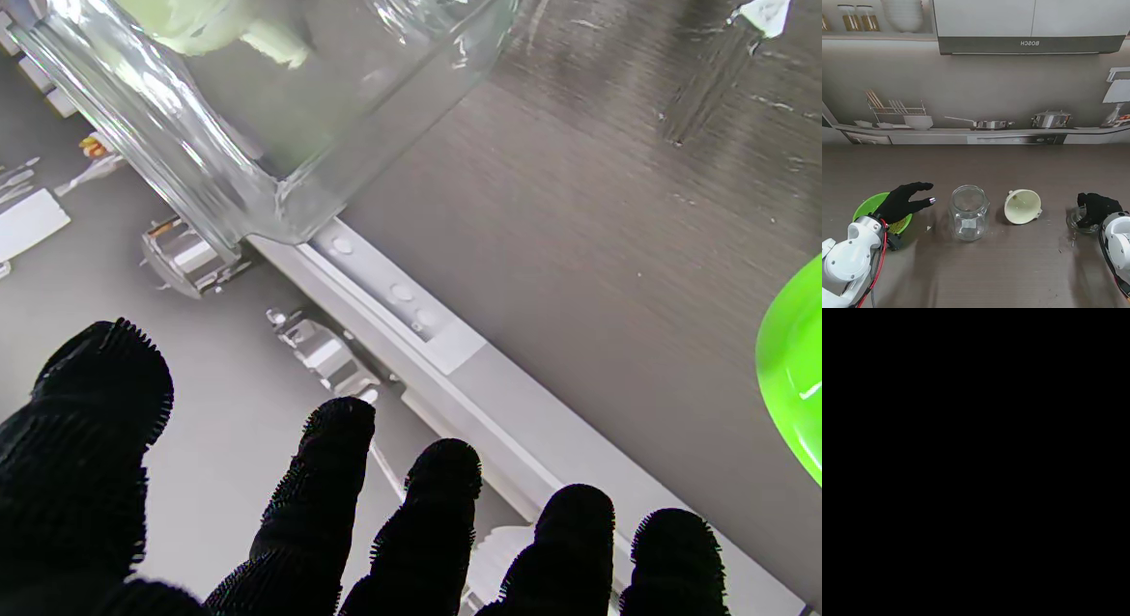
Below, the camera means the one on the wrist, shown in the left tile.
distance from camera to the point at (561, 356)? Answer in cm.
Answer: Somewhere near 41.6 centimetres.
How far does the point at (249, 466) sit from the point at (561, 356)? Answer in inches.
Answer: Approximately 11.4 inches.
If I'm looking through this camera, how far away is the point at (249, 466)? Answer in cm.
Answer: I'd estimate 47.1 centimetres.
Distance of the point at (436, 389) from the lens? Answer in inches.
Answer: Roughly 20.0 inches.
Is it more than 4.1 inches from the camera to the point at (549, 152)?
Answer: Yes
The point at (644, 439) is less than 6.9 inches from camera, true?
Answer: No
